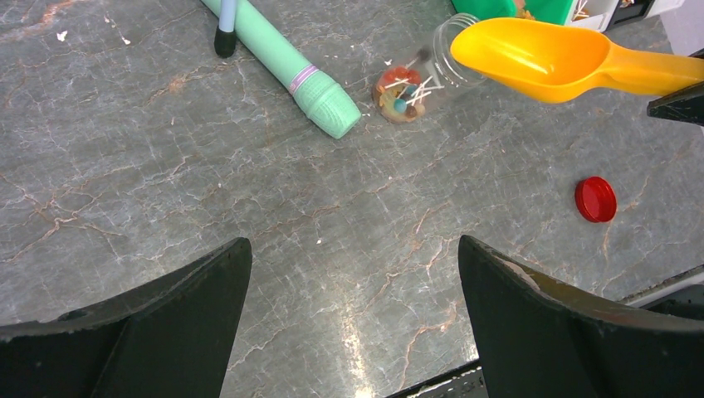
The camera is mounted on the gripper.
Input: Would the tool's pointing direction hit within 5 cm of the jar? Yes or no?
Output: No
Input: On which side, left or right, of the fingers is the orange scoop?
Output: Right
Input: I need the approach-axis distance from the fingertips to the jar.
Output: 23.0 cm
